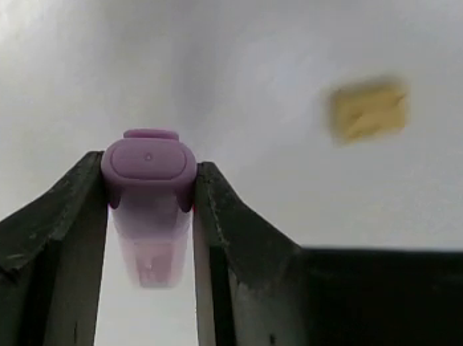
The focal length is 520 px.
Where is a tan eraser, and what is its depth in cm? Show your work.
Position in the image: (369, 110)
Edges: (326, 118), (406, 101)
Apparent size = √((406 - 326)² + (118 - 101)²) = 82 px
Actual size ≈ 3.9 cm
Depth = focal length · actual size / apparent size = 520 · 3.9 / 82 = 24.7 cm
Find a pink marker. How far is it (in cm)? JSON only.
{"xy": [149, 212], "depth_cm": 13.8}
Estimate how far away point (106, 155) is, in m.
0.130
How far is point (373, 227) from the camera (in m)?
0.294
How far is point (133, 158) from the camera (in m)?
0.128
